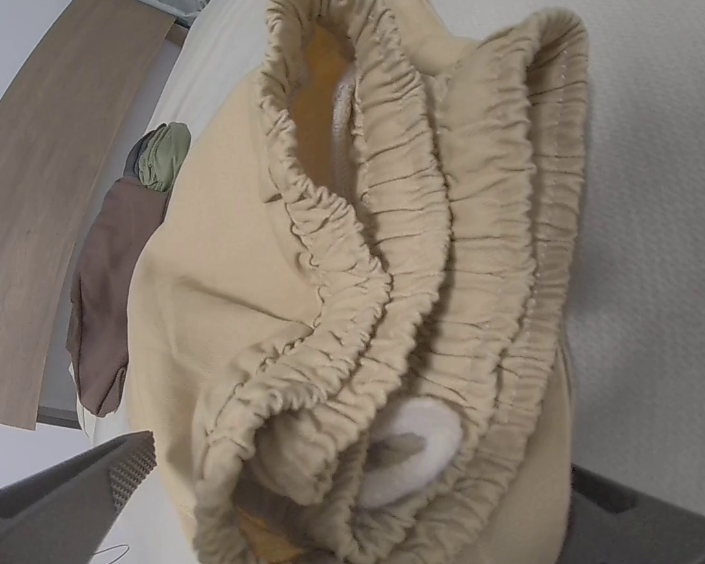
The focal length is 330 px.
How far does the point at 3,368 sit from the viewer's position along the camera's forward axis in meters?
0.558

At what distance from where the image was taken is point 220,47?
45.0 cm

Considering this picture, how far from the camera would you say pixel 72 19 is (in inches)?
27.75

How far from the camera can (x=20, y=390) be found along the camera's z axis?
0.580m

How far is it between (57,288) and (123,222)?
52.8cm

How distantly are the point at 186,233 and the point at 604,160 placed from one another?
0.177 metres

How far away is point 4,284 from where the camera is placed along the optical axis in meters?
0.584

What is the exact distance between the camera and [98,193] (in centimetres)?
79.4

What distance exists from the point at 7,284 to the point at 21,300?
0.185 ft

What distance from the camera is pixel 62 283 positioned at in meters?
0.696

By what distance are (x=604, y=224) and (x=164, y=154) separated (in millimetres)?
472

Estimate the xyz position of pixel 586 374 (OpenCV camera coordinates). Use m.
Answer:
(0.056, 0.022, 0.071)

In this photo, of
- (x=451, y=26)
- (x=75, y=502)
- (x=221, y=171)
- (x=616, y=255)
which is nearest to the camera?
(x=75, y=502)

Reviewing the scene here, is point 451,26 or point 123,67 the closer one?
point 451,26

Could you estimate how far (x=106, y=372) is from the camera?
1.158 feet

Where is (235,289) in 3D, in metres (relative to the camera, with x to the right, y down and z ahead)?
(-0.048, 0.003, 0.133)

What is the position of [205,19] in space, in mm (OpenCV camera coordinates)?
(-426, -804, 788)

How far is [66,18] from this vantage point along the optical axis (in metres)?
0.690

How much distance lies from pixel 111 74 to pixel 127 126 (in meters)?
0.212

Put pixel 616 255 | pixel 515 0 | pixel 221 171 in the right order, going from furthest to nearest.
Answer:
pixel 221 171
pixel 515 0
pixel 616 255

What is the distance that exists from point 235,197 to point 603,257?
13.6cm

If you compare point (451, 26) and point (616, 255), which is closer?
point (616, 255)

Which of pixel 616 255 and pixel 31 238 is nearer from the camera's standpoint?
pixel 616 255
